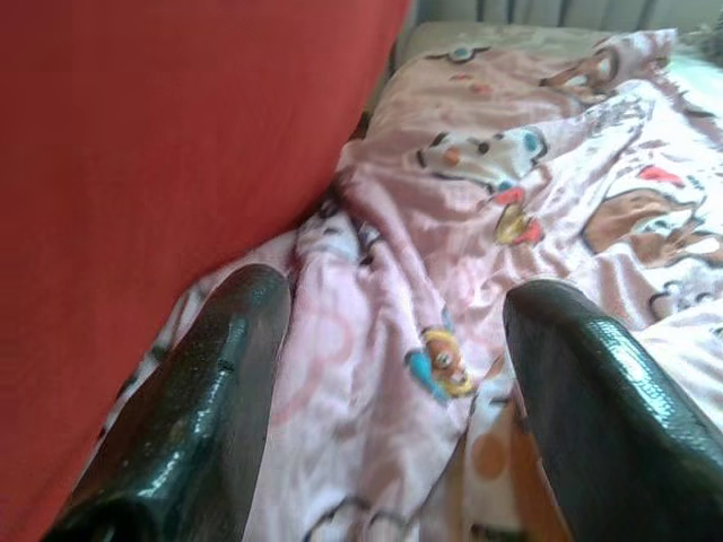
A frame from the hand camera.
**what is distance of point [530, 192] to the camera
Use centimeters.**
About 63 cm.

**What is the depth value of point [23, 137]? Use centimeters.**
11 cm, roughly.

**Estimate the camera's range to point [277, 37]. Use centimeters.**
The depth is 24 cm.

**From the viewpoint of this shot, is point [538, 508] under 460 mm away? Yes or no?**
Yes.

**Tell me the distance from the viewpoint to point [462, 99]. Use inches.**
Approximately 34 in.

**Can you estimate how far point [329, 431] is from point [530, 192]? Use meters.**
Best guess: 0.46 m.

